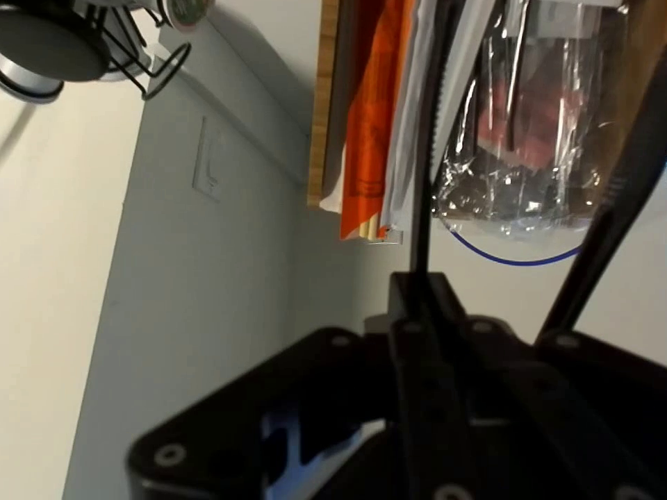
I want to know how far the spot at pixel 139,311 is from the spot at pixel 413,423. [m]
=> 0.60
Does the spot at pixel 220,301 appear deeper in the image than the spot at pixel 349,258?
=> No
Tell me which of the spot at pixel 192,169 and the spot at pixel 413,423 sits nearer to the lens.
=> spot at pixel 413,423
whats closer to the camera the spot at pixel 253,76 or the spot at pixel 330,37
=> spot at pixel 330,37
